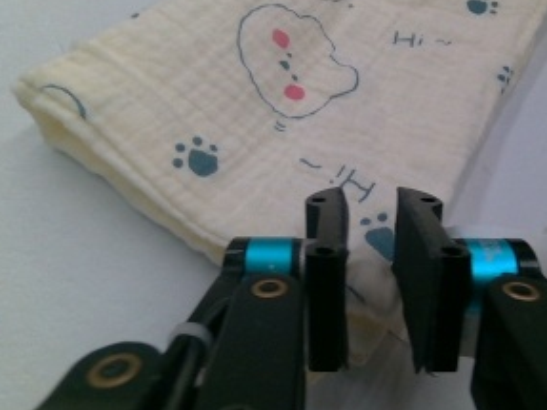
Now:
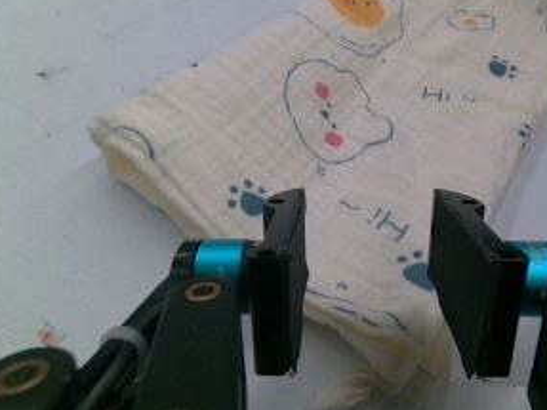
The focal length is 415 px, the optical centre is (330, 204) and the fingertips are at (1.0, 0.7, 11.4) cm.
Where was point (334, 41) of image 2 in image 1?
out of view
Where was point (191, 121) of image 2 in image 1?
[129, 75]
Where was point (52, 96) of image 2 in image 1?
out of view
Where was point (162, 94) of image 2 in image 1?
[97, 48]
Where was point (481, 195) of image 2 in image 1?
[454, 148]
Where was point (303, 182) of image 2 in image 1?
[261, 139]
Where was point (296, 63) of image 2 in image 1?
[250, 9]
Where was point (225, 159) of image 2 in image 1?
[170, 115]
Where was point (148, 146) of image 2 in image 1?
[77, 104]
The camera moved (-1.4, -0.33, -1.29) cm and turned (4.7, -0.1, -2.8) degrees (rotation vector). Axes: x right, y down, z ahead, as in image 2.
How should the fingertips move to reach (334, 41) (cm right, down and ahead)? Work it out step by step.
Match in image 1: out of view, so can't triangulate
Depth by eye: about 21.4 cm
Right of the camera = (x - centre x) * depth / focal length = (334 - 330) * 21.4 / 415 = 0.2 cm
Down from the camera = (y - centre y) * depth / focal length = (41 - 204) * 21.4 / 415 = -8.4 cm
From the fingertips = (right, down, depth) - fingertips = (0.2, -8.4, 21.4) - (1.0, 0.7, 11.4) = (-0.8, -9.1, 10.0) cm
If I closed now, would that point be between the fingertips? no
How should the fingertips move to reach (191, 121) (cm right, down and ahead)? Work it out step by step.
Match in image 1: (129, 75)
Lens distortion: small
Corrected for the turn = (129, 75) rotated by (-4.7, 0.1, 2.8) degrees = (140, 102)
Disparity in x = 140 - 191 = -51 px
Pixels from centre = 140 - 330 = -190 px
Depth = (focal length * move right - pixels from centre * move ahead) / disparity = (415 * (-1.4) - (-190) * (-1.29)) / (-51) = (-581 - 245.1) / (-51) = -826.1 / (-51) = 16.2 cm
Right of the camera = (x - centre x) * depth / focal length = (191 - 330) * 16.2 / 415 = -5.4 cm
Down from the camera = (y - centre y) * depth / focal length = (121 - 204) * 16.2 / 415 = -3.2 cm
From the fingertips = (right, down, depth) - fingertips = (-5.4, -3.2, 16.2) - (1.0, 0.7, 11.4) = (-6.4, -3.9, 4.8) cm
If I closed now, would that point be between the fingertips? no
